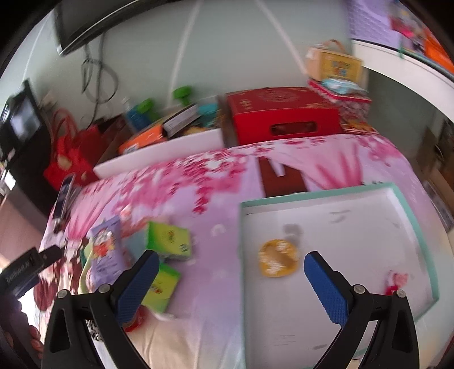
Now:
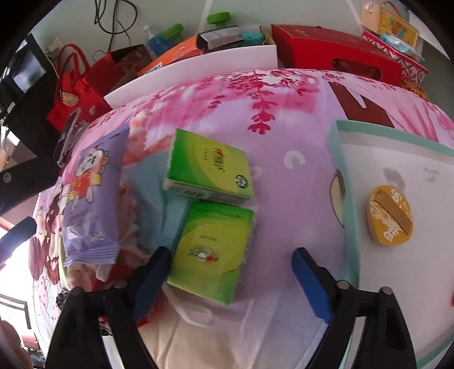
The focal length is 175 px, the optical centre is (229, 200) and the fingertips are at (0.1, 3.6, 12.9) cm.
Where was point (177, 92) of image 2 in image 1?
[149, 176]
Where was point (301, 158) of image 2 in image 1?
[222, 228]
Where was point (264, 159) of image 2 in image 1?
[200, 231]
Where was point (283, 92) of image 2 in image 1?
[218, 177]
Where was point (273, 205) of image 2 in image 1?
[203, 259]
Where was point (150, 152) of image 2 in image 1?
[135, 230]
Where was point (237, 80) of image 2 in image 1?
[189, 166]
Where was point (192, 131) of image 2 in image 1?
[159, 213]
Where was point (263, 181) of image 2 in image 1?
[198, 245]
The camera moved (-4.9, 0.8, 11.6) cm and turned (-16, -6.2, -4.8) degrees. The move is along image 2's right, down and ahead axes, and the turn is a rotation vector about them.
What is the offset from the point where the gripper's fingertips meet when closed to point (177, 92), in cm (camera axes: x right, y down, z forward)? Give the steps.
Match in image 1: (149, 176)
Lens distortion: too large to triangulate
Depth by eye ≈ 24.7 cm
Right of the camera ≈ -8.9 cm
Down from the camera ≈ -18.4 cm
Offset = (right, down, depth) - fingertips = (-8.9, -18.4, 24.7) - (0.1, 3.6, 12.9) = (-9.0, -22.0, 11.8) cm
Between the fingers? no
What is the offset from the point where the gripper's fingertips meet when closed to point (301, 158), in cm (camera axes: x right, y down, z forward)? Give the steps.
Match in image 1: (222, 228)
Lens distortion: too large to triangulate
Depth by eye ≈ 14.9 cm
Right of the camera ≈ 6.6 cm
Down from the camera ≈ -3.9 cm
Offset = (right, down, depth) - fingertips = (6.6, -3.9, 14.9) - (0.1, 3.6, 12.9) = (6.5, -7.5, 2.0) cm
Between the fingers? no
